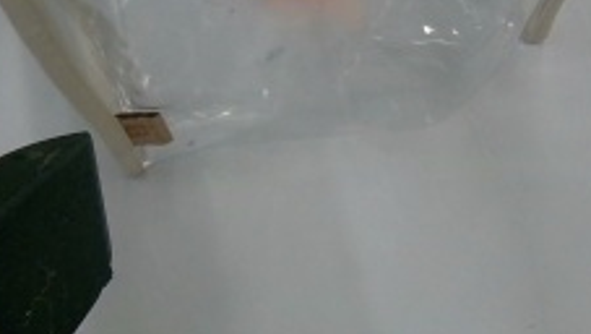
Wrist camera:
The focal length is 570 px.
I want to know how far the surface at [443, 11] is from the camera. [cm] 30.5
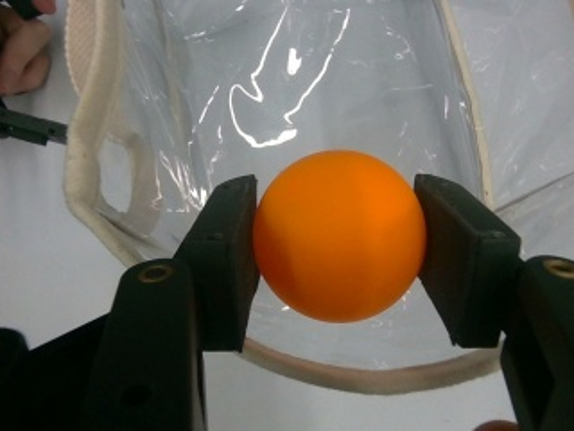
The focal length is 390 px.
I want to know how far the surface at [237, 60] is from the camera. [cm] 32.7
